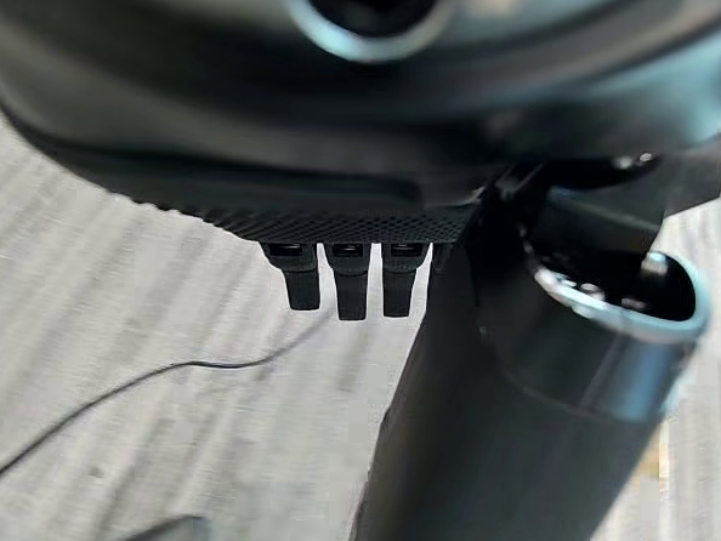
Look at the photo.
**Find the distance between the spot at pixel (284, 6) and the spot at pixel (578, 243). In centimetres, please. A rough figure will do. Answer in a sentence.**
The direct distance between the spot at pixel (284, 6) and the spot at pixel (578, 243) works out to 5 cm.

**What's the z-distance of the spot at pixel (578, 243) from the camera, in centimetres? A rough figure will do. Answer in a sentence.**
Relative to the camera, the spot at pixel (578, 243) sits at a depth of 6 cm.

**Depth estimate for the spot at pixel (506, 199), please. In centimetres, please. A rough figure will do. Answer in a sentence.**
The spot at pixel (506, 199) appears at a camera distance of 6 cm.

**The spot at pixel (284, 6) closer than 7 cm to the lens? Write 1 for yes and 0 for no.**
1

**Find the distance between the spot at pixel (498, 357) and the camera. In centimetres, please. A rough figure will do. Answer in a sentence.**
From the lens, the spot at pixel (498, 357) is about 6 cm away.

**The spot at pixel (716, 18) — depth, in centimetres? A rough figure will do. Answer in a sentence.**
Looking through the camera, the spot at pixel (716, 18) is about 5 cm away.

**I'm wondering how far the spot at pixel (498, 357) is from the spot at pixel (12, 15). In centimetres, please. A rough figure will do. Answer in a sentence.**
Taking depth into account, the spot at pixel (12, 15) and the spot at pixel (498, 357) are 8 cm apart.

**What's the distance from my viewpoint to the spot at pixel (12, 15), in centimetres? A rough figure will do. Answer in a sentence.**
The image puts the spot at pixel (12, 15) at a depth of 5 cm.

